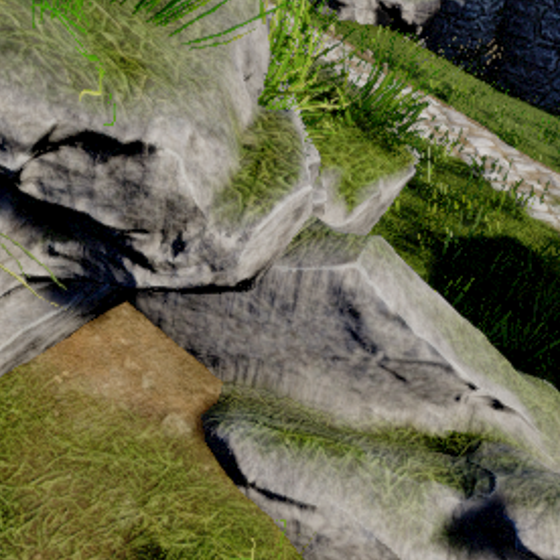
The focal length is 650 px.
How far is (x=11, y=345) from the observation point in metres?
2.23

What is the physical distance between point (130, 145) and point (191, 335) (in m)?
1.37

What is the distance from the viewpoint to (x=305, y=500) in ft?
8.96

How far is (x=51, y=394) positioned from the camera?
8.07 ft

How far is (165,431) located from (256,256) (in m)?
0.99

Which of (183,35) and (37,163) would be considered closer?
(37,163)

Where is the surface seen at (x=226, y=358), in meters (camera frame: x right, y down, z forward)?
(-0.25, 0.34, 3.03)

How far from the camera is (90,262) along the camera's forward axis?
207 cm

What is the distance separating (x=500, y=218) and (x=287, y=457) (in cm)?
679

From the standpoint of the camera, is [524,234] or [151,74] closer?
[151,74]

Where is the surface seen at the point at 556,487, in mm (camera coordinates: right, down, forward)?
(1080, 796, 2646)

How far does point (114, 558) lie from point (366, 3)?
1711 centimetres

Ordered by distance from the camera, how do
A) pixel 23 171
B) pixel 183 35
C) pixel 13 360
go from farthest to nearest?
pixel 13 360 → pixel 183 35 → pixel 23 171

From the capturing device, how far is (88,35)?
6.10 ft

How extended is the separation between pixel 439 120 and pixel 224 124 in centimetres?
940

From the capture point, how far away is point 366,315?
2.75m

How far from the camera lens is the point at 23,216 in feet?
6.56

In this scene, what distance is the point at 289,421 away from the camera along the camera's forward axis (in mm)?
2898

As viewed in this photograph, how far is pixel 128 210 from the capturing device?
1871 millimetres

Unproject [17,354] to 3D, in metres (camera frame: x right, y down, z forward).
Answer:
(-0.93, 0.25, 2.34)

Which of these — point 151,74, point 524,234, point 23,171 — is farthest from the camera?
point 524,234

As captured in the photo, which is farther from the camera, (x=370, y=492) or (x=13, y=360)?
(x=370, y=492)

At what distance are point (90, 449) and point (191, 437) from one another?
46 cm
